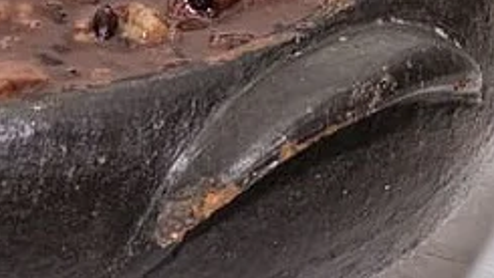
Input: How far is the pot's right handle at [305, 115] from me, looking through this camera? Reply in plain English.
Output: I'd say 95.3 centimetres.
